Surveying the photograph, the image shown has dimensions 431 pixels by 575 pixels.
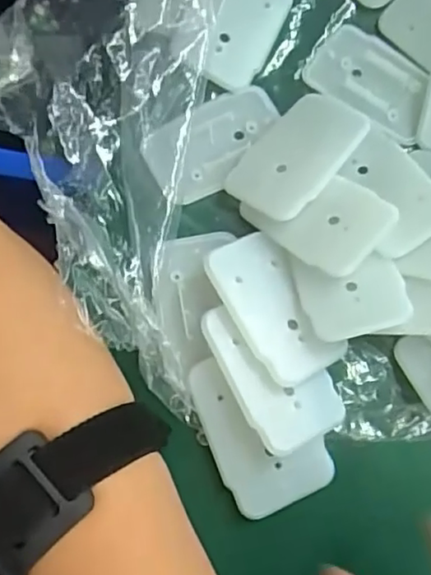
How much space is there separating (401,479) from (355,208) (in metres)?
0.118

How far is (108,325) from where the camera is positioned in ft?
0.781

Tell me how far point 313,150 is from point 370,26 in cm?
8.2

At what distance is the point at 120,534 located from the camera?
0.204 m

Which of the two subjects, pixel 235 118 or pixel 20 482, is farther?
pixel 235 118

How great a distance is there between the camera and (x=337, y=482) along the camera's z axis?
0.820 feet

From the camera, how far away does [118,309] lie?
0.243 metres

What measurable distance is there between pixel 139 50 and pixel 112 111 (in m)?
0.029

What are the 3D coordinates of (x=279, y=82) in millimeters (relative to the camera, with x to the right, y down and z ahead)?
(32, -101, 297)

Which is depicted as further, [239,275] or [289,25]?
[289,25]

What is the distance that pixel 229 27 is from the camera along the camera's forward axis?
29.7 centimetres

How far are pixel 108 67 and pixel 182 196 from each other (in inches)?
2.50

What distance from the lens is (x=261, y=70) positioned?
0.300 meters

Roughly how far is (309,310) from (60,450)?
0.113m

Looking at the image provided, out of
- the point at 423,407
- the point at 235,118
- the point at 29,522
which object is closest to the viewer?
the point at 29,522

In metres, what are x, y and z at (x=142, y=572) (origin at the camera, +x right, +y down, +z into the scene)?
(-0.024, 0.096, 0.205)

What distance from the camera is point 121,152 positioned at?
0.884 ft

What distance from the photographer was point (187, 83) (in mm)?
294

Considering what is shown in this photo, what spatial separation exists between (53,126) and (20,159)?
6.66 inches

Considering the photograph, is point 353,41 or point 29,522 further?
point 353,41

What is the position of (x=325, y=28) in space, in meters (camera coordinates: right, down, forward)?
(0.056, -0.132, 0.304)

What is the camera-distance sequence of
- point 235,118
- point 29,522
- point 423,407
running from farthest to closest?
point 235,118 → point 423,407 → point 29,522

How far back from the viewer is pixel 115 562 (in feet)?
0.666
